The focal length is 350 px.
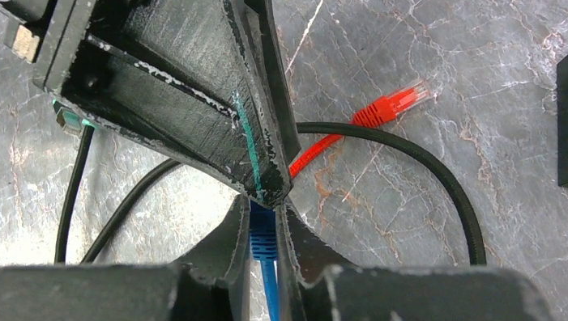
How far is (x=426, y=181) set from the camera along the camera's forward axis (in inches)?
7.53

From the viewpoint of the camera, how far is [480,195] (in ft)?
0.603

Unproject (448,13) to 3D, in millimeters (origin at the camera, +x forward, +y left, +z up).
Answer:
(213, -98, 88)

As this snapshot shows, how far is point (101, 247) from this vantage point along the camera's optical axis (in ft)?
0.731

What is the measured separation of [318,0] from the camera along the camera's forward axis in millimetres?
237

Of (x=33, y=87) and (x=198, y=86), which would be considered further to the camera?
(x=33, y=87)

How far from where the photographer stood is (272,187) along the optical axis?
0.122m

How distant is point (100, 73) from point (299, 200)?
0.127 metres

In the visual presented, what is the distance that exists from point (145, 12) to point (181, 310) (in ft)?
0.318

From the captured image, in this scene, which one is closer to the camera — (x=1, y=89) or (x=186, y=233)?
(x=186, y=233)

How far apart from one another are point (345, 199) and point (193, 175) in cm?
9.8

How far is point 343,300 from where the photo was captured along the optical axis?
3.3cm

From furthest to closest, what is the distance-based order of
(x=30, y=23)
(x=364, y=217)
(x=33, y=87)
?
(x=33, y=87), (x=364, y=217), (x=30, y=23)

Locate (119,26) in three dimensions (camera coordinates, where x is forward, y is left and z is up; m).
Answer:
(0.106, 0.051, 0.042)

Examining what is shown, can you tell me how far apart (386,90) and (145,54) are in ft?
0.480

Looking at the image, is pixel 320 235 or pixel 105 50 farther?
pixel 320 235

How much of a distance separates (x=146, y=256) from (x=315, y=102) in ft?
0.476

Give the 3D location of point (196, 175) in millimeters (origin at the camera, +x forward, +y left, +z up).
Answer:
(225, 57, -9)

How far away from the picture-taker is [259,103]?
111 mm

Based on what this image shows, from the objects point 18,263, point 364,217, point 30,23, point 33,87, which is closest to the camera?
point 30,23

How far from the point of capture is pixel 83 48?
0.098 m

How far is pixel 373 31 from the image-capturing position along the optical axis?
0.221 m

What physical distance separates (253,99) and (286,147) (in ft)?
0.155
